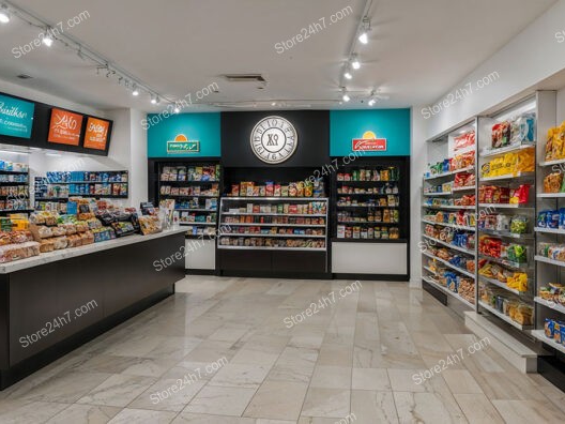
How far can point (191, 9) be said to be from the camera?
14.2 ft

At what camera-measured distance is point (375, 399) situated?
3.69 meters

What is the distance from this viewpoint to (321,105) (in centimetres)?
886

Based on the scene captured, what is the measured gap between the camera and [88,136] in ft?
27.5

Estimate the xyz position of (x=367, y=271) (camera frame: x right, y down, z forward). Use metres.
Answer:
(1.63, 1.15, 9.30)

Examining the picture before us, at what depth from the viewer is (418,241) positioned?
351 inches

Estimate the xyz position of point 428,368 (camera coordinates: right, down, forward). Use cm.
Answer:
(133, 143, 443)

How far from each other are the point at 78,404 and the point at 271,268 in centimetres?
606

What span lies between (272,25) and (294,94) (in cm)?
326

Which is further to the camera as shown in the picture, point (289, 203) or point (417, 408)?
point (289, 203)

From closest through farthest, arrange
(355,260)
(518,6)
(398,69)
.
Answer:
(518,6), (398,69), (355,260)

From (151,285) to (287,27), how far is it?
378cm

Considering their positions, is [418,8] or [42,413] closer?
[42,413]

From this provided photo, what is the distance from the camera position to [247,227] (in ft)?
31.3

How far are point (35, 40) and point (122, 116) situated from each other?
4077 mm

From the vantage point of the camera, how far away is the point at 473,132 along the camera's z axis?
22.3 ft

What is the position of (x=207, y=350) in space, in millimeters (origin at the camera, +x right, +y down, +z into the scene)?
(-774, 1418, 4806)

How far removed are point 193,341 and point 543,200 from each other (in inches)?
149

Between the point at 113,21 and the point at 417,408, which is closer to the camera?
the point at 417,408

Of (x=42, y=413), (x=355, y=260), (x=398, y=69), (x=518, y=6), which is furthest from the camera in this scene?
(x=355, y=260)

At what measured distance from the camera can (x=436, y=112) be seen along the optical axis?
8.26 meters

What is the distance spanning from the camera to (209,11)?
4.39m

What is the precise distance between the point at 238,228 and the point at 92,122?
3423 mm
